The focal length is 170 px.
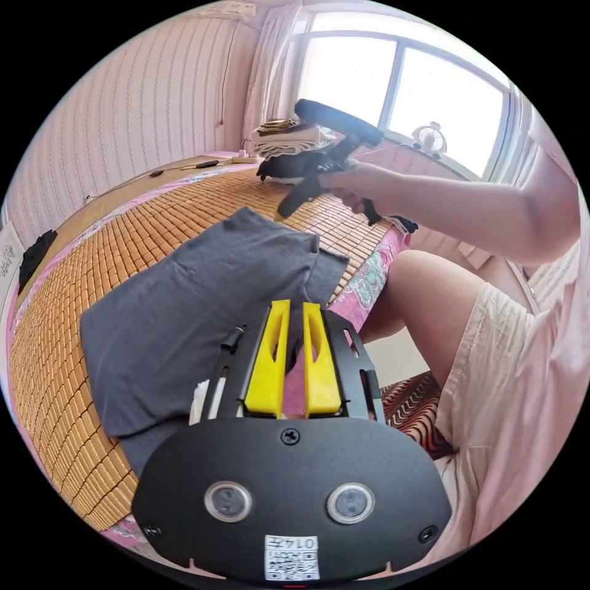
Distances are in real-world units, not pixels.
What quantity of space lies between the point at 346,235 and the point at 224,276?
0.365 m

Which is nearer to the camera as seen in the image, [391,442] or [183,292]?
[391,442]

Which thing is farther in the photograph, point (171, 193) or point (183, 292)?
point (171, 193)

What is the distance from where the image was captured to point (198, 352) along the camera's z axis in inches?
8.84

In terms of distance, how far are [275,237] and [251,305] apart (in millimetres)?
194

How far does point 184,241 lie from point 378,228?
623 mm

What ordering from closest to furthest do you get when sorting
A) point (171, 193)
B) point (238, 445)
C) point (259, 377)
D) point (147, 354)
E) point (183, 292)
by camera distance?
1. point (238, 445)
2. point (259, 377)
3. point (147, 354)
4. point (183, 292)
5. point (171, 193)

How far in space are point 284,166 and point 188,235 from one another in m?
0.534

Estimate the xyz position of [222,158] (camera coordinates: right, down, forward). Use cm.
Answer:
(-64.0, -121.9, 109.2)

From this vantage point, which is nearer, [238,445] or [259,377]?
[238,445]

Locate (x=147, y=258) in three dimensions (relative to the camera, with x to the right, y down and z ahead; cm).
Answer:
(-38.5, -11.0, 33.5)

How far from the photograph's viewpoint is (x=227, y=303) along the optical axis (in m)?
0.281

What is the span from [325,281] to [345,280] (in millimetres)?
55

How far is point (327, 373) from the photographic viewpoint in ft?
0.237

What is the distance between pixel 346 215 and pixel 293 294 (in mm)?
443

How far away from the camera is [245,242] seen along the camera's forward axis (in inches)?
15.09

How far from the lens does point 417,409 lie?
240 millimetres

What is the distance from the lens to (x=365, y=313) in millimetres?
366

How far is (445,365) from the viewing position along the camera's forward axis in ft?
0.752

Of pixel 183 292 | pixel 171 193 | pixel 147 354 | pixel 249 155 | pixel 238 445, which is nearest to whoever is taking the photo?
pixel 238 445

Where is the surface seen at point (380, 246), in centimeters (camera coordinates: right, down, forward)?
(26.1, -16.8, 48.3)

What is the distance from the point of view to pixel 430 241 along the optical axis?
130.8 centimetres

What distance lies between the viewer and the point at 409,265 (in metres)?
0.380
